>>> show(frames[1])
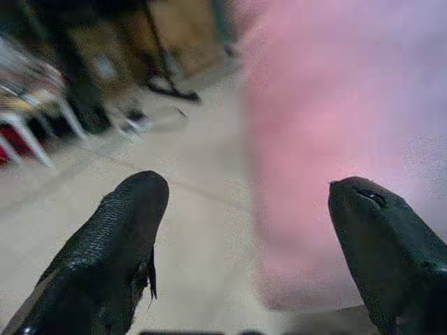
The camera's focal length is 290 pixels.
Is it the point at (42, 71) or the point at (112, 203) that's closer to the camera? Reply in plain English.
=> The point at (112, 203), I think.
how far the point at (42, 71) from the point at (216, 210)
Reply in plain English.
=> Around 32.5 inches.
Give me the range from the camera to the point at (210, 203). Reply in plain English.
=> It's roughly 33.1 inches from the lens.
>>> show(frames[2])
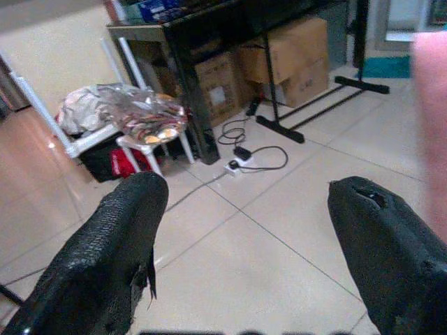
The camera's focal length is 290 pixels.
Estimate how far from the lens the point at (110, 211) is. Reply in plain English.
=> Somewhere near 2.7 inches.
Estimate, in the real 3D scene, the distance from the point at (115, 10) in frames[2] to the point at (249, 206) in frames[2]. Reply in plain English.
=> I get 46.3 inches.
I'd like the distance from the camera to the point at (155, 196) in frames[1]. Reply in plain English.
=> The depth is 3.5 inches.
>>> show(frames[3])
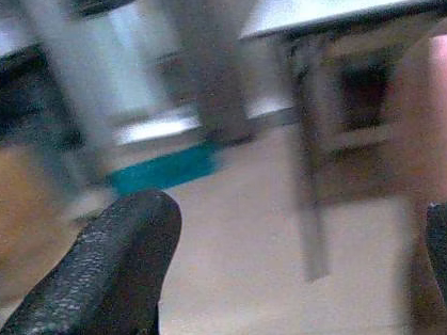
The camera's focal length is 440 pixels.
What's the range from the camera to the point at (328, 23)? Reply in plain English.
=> Around 34.1 inches.
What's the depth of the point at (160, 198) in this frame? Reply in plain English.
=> The depth is 3.9 inches.
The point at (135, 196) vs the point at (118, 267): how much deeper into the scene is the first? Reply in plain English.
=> Approximately 1.1 inches.
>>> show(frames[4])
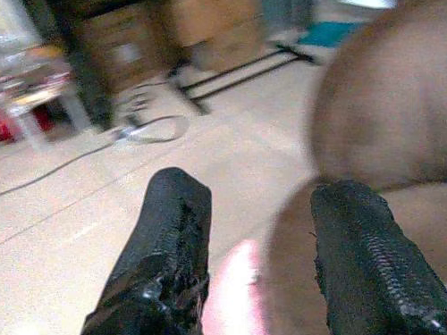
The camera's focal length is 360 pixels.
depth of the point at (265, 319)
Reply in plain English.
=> About 21.5 inches.
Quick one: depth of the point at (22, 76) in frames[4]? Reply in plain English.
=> It's 53.8 inches away.
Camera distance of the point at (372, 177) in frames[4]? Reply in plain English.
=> It's about 23.4 inches away.
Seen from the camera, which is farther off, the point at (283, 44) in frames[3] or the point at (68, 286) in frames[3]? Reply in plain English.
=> The point at (283, 44) in frames[3] is further away.
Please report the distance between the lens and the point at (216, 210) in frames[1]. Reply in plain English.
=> Approximately 32.4 inches.
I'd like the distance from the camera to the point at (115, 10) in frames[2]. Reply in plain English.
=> Somewhere near 56.0 inches.
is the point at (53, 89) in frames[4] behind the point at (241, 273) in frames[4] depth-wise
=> yes
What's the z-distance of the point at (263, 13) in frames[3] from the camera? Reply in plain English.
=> The point at (263, 13) in frames[3] sits about 39.8 inches away.
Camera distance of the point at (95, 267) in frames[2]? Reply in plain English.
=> 2.4 inches from the camera.
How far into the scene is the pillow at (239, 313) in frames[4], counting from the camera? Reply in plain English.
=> The depth is 22.4 inches.
